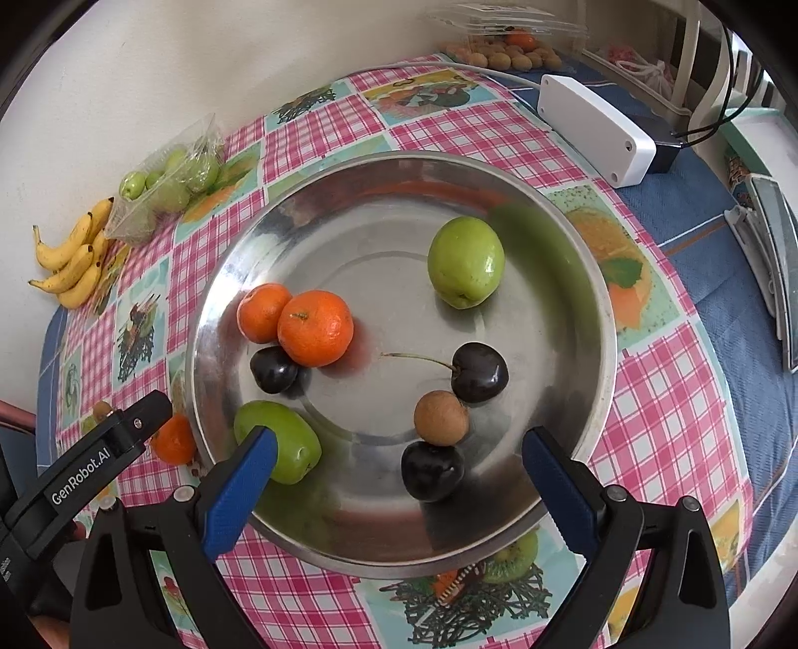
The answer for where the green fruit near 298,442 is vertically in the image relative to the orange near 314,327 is down.
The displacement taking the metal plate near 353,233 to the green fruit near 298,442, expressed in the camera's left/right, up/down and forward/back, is 0.017 meters left, 0.119 meters down and 0.059 meters back.
